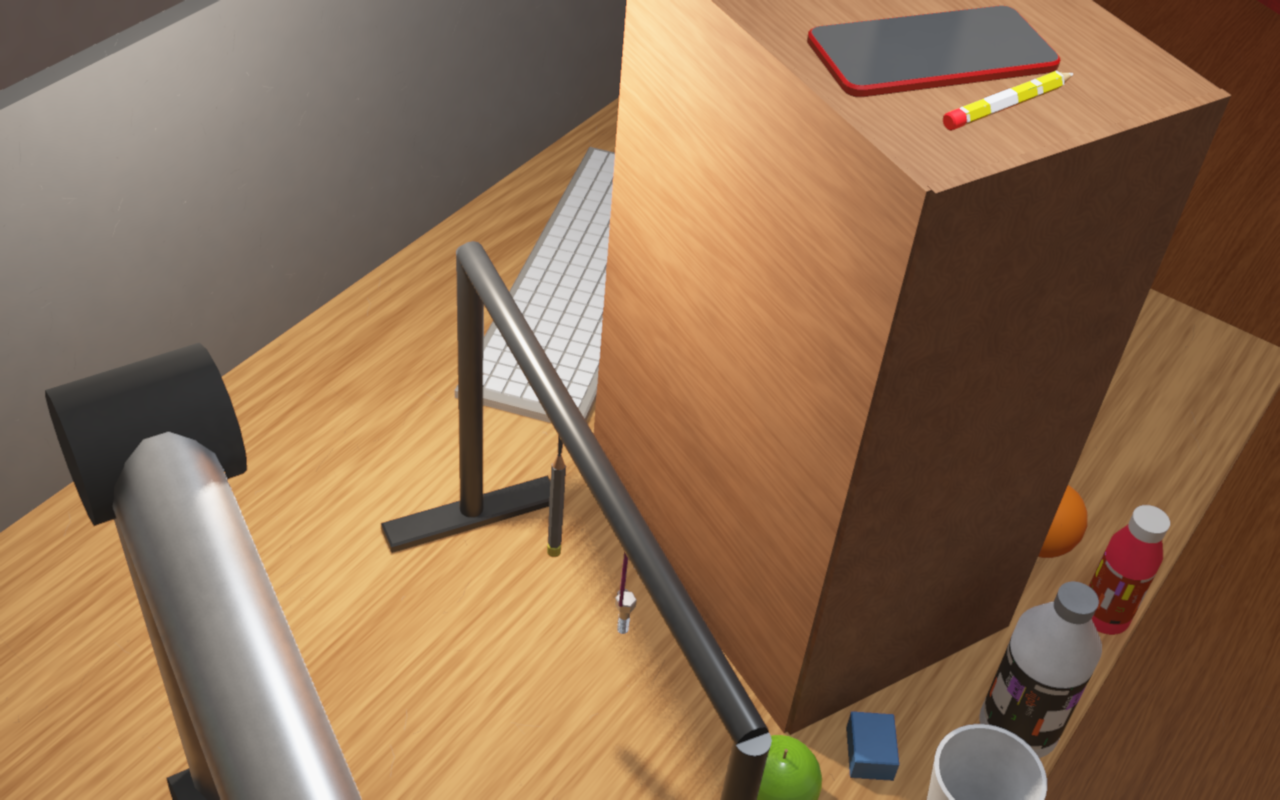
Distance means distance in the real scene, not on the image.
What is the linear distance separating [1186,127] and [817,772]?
53.4cm

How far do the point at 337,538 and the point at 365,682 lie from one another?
0.510ft

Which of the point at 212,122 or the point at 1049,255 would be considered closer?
the point at 1049,255

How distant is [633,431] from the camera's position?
4.154 ft

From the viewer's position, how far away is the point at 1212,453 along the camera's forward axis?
146.4 centimetres

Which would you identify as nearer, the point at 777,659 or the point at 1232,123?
the point at 777,659

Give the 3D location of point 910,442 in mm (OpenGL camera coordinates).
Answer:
(180, -28, -983)

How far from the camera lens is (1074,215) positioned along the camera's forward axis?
2.969 feet

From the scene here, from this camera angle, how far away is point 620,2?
1729mm

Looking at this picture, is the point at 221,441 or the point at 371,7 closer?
the point at 221,441

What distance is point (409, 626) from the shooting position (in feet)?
4.079

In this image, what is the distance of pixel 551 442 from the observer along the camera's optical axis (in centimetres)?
140.6

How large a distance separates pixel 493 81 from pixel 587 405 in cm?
39.7

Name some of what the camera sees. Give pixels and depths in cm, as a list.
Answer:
- pencil (1004, 100): 87.0 cm

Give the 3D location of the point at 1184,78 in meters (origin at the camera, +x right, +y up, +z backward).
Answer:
(0.339, 0.200, -0.920)

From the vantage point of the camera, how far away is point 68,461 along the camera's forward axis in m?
0.826

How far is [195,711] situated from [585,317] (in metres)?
0.840

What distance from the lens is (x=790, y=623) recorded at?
1124 mm
